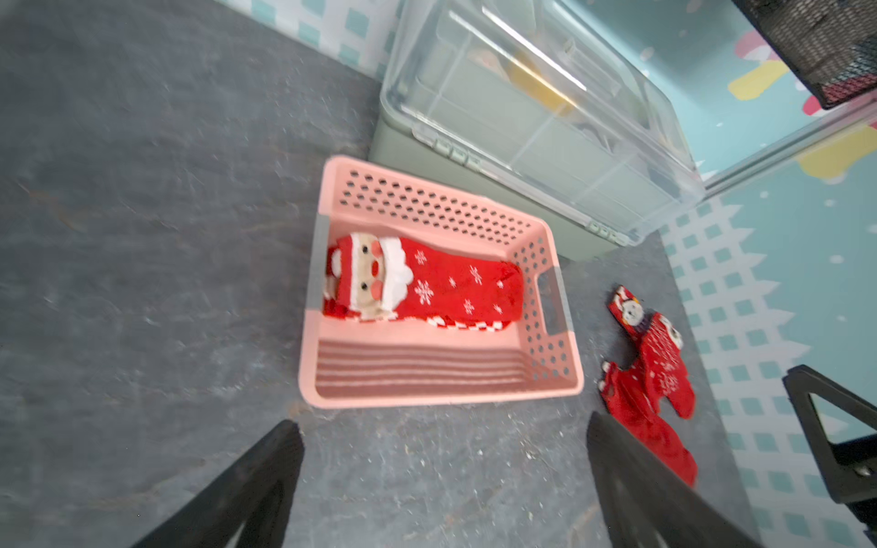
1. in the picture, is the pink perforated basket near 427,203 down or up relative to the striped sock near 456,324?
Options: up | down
up
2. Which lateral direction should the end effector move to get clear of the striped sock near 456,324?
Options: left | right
left
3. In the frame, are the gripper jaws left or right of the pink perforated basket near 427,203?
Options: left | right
right
